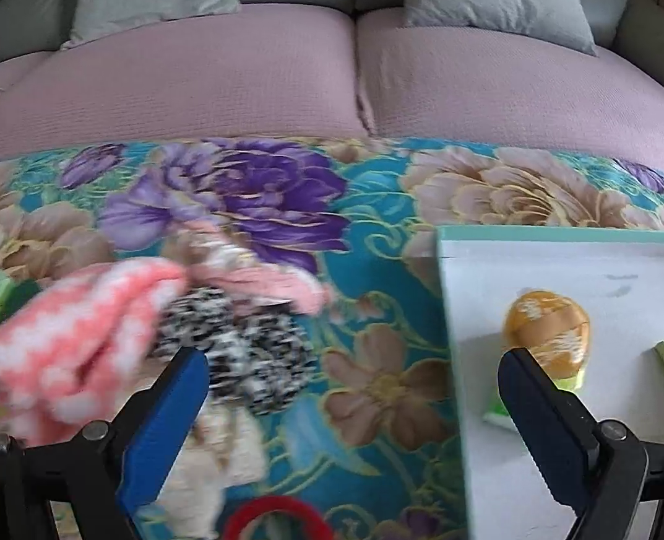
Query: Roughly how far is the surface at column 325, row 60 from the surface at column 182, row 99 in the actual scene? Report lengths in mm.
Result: Straight line: 211mm.
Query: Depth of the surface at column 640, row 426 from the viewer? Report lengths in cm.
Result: About 16.5cm from the camera.
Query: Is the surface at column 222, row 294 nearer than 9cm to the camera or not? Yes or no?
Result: No
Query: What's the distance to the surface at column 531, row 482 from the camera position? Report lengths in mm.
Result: Roughly 160mm from the viewpoint.
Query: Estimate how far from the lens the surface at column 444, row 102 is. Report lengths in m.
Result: It's about 0.405m away.
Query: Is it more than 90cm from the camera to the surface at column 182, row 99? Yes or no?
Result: No
